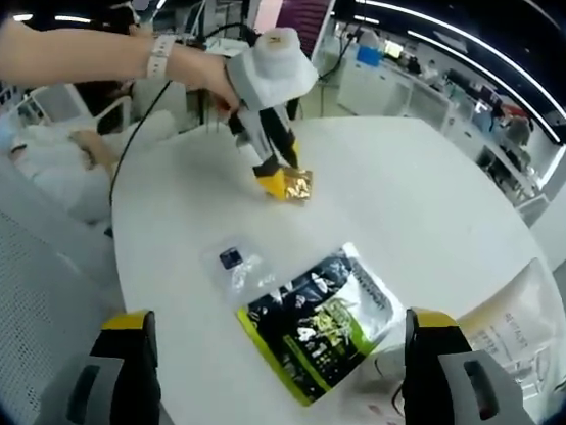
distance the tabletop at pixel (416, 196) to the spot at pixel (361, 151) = 0.153 meters
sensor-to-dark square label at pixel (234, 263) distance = 0.227 meters
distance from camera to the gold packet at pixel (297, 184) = 0.299 meters
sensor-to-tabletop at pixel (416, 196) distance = 0.368 meters
